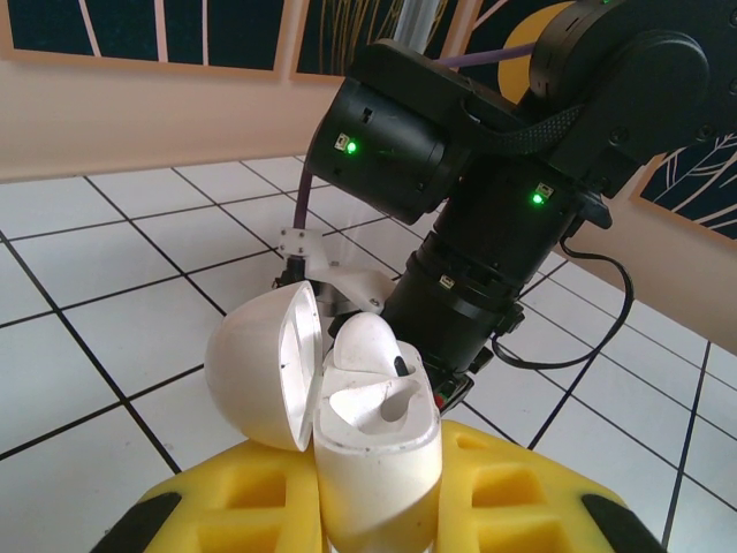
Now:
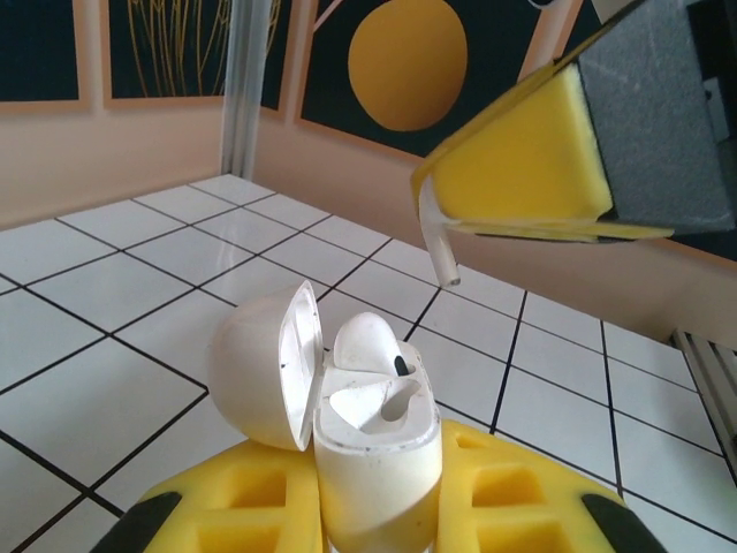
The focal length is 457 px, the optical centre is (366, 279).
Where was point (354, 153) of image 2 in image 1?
hidden
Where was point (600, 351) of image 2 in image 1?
[698, 366]
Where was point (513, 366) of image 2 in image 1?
[599, 353]
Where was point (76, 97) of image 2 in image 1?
[271, 68]
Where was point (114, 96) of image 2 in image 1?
[298, 70]
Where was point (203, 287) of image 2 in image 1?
[342, 232]
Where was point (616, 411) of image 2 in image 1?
[698, 416]
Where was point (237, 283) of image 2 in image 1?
[369, 235]
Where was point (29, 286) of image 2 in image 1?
[221, 205]
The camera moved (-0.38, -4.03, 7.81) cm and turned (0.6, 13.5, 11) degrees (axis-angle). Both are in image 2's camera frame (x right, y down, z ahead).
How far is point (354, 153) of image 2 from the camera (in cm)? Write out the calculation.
In image 1: hidden, so can't triangulate
Depth ≈ 72.0 cm
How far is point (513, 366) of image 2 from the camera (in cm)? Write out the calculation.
In image 1: (599, 353)
Lens distortion: small
Without the rotation = (599, 353) rotated by (-0.6, -13.5, -11) degrees = (486, 319)
Disparity in y = 319 - 366 = -47 px
Pixels from centre = 319 - 279 = 40 px
Depth = (focal length * move down - pixels from centre * move ahead) / disparity = (457 * (-4.03) - 40 * 7.81) / (-47) = (-1841.71 - 312.4) / (-47) = -2154.11 / (-47) = 45.8 cm
